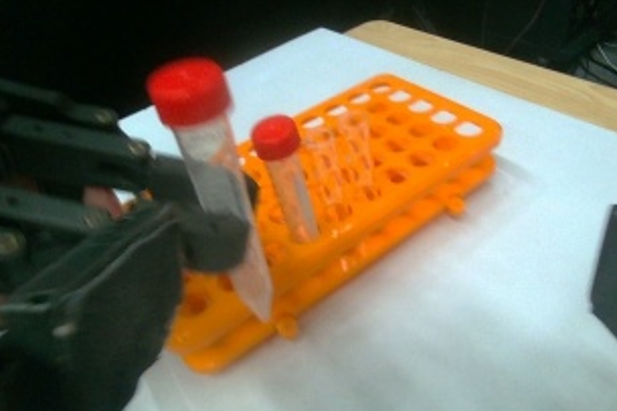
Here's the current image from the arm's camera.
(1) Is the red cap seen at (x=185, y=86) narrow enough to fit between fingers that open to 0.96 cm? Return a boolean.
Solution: False
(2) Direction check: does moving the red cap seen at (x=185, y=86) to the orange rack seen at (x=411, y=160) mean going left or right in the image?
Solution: Right.
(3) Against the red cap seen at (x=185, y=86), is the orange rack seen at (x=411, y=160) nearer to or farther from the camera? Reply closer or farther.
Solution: Farther.
